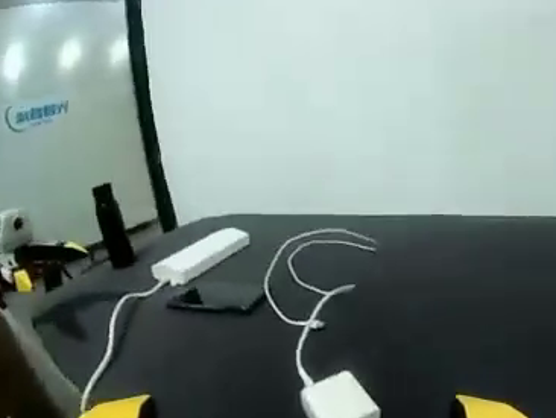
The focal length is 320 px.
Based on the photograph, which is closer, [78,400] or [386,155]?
[78,400]

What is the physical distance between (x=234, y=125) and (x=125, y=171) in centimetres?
49.1

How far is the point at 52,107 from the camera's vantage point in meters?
0.865

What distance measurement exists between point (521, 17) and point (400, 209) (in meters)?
0.547

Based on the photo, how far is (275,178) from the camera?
90.7cm

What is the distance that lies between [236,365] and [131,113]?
1122 millimetres

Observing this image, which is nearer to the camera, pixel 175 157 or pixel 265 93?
pixel 265 93

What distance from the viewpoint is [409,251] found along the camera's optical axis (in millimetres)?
495

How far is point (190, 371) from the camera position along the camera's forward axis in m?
0.301

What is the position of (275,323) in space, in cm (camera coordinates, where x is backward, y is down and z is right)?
(-37.0, 13.7, -0.4)

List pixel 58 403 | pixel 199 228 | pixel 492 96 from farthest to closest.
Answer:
pixel 199 228 > pixel 492 96 > pixel 58 403

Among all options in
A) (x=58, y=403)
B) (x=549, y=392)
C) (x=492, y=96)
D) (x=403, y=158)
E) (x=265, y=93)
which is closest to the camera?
(x=549, y=392)

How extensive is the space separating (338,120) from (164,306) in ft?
1.847

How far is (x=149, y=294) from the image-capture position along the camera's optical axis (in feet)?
1.738

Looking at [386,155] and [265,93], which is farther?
[265,93]

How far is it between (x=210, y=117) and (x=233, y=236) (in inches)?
18.76

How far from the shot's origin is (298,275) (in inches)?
19.50

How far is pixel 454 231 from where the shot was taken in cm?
53.9

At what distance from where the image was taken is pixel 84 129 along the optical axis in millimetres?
974

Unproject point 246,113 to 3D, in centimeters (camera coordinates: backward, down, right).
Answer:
(-89.9, -27.9, -9.3)

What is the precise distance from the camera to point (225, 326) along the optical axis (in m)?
0.383

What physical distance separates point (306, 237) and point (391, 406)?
486 millimetres

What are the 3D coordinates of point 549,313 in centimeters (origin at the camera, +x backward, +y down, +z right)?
(-24.2, 10.5, 29.6)
